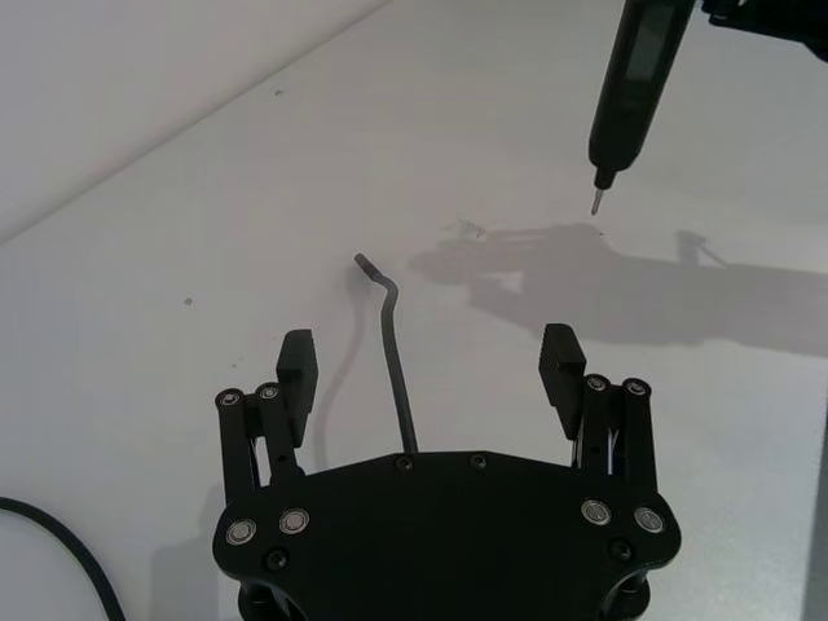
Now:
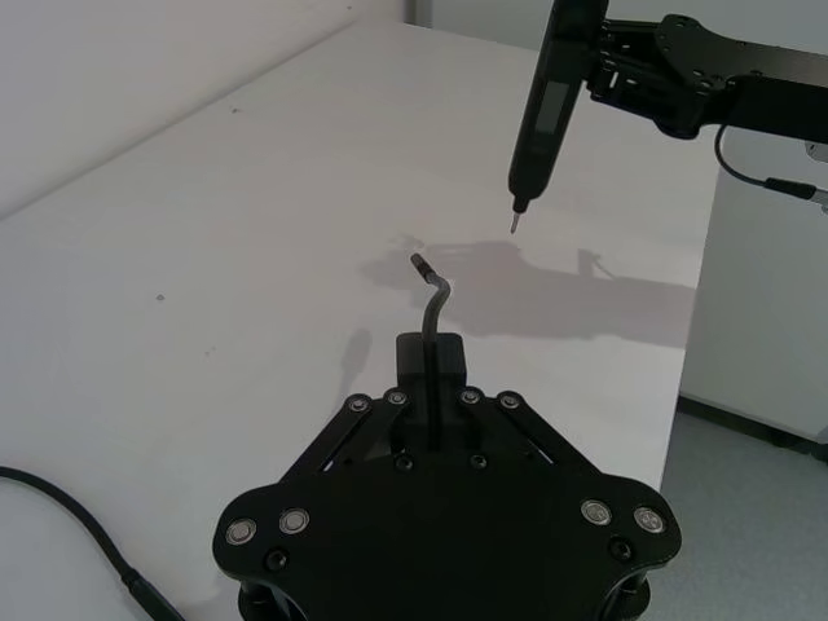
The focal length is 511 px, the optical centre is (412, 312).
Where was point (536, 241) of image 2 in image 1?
[621, 223]
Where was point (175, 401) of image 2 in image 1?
[196, 419]
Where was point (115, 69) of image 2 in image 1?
[150, 53]
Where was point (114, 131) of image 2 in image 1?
[152, 120]
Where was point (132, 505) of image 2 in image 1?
[137, 545]
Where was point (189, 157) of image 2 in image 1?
[231, 145]
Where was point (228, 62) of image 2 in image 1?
[273, 42]
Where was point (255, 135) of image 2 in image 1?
[301, 118]
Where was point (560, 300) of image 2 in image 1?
[655, 295]
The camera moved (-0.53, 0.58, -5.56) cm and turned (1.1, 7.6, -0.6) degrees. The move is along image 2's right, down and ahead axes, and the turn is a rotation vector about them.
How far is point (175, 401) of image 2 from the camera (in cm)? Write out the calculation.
Same point in image 1: (196, 419)
Lens distortion: small
Corrected for the turn = (196, 419) rotated by (-1.1, -7.6, 0.6) degrees = (108, 434)
Parallax in x = 108 - 175 = -67 px
Pixels from centre = 108 - 412 = -304 px
Depth = (focal length · move right - pixels from centre · move ahead) / parallax = (511 · (-0.53) - (-304) · (-5.56)) / (-67) = (-270.83 - 1690.24) / (-67) = -1961.07 / (-67) = 29.3 cm
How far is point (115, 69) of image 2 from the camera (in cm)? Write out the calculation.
Same point in image 1: (150, 53)
Lens distortion: small
Corrected for the turn = (150, 53) rotated by (-1.1, -7.6, 0.6) degrees = (64, 41)
Parallax in x = 64 - 115 = -51 px
Pixels from centre = 64 - 412 = -348 px
Depth = (focal length · move right - pixels from centre · move ahead) / parallax = (511 · (-0.53) - (-348) · (-5.56)) / (-51) = (-270.83 - 1934.88) / (-51) = -2205.71 / (-51) = 43.2 cm
